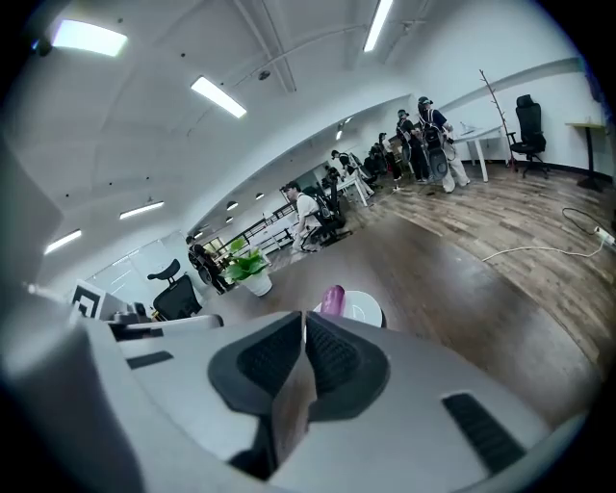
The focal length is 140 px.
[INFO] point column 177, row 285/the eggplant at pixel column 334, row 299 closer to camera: the eggplant at pixel column 334, row 299
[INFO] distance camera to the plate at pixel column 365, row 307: 25.3 cm
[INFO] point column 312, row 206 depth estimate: 200.2 cm
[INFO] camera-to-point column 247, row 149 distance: 322.5 cm
